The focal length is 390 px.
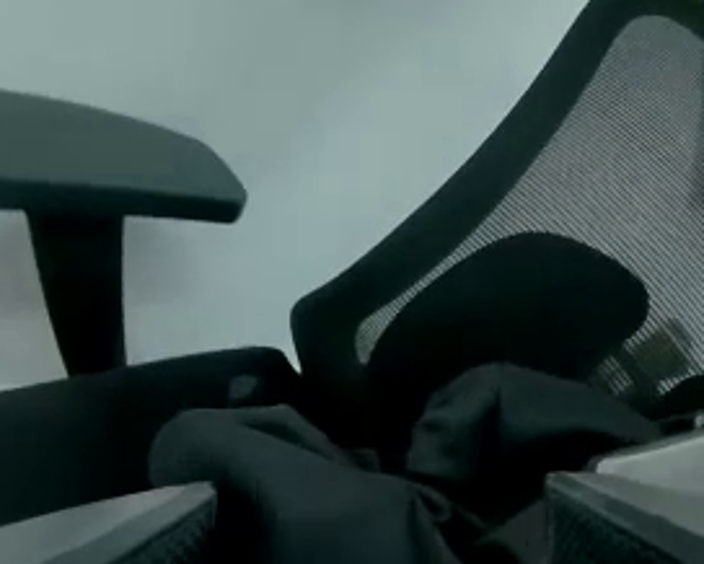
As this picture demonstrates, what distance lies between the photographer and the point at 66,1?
0.212 m

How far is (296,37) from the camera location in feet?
1.064

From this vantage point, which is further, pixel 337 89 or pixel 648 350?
pixel 337 89

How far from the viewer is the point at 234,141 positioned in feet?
1.239

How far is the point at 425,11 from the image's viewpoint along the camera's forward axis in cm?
35.6

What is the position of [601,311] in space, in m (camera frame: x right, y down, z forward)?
(0.201, 0.023, 0.279)

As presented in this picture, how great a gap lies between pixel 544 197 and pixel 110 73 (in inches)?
14.77

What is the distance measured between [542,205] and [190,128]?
0.326 meters

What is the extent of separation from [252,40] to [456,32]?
0.231 m

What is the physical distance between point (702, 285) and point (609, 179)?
0.119m

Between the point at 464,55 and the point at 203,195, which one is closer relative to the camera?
the point at 203,195

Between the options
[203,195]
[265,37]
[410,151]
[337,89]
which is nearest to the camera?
[203,195]

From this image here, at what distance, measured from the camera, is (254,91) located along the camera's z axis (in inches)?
13.73

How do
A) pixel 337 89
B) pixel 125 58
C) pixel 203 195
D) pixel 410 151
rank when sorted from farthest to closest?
pixel 410 151 > pixel 337 89 > pixel 125 58 > pixel 203 195

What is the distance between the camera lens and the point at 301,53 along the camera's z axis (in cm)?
33.9

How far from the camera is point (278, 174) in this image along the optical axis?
0.431 metres

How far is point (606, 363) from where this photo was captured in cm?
27.8

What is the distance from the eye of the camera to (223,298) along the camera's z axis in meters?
0.470

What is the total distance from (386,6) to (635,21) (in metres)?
0.241

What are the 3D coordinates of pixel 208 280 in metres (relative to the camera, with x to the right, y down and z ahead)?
(-0.171, -0.002, 0.455)

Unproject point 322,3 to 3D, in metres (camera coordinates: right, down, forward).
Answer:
(-0.030, -0.248, 0.309)

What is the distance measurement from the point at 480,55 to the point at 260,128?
11.02 inches

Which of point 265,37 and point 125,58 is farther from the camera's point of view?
point 265,37
